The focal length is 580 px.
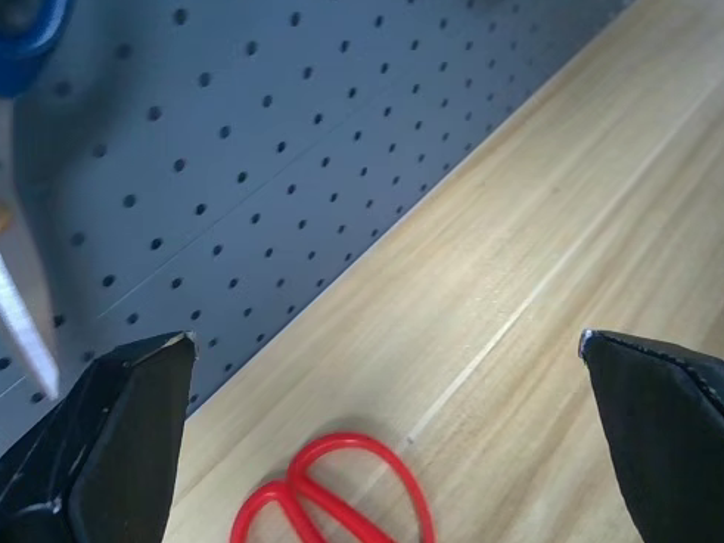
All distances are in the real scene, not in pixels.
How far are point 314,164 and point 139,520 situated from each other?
228mm

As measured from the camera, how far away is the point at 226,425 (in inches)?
11.60

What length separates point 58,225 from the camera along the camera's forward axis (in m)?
0.198

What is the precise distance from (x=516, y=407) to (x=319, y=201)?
142 mm

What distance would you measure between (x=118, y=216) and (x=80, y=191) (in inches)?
0.75

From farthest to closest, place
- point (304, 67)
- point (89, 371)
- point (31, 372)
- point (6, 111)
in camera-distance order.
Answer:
point (304, 67) > point (31, 372) > point (6, 111) > point (89, 371)

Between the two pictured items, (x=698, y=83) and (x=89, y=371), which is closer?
(x=89, y=371)

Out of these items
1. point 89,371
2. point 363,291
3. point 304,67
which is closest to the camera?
point 89,371

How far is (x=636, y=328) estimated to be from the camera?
0.298 meters

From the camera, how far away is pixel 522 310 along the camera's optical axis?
313 millimetres

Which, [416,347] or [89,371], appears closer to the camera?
[89,371]

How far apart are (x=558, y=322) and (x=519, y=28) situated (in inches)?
7.42

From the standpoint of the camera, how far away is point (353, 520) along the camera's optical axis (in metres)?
0.251

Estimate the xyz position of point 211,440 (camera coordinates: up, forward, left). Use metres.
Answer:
(-0.086, 0.290, 0.077)

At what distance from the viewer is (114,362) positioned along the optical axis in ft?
0.260

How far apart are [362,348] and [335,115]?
0.121m

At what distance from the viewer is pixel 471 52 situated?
34.3cm

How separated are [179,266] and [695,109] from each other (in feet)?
1.162

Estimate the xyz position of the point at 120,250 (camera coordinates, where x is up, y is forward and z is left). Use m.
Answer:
(0.008, 0.223, 0.094)

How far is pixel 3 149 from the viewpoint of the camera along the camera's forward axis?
14.4 centimetres

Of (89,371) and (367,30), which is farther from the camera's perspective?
(367,30)

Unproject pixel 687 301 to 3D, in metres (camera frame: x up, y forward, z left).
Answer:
(-0.016, 0.304, -0.169)

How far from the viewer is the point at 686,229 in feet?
1.099
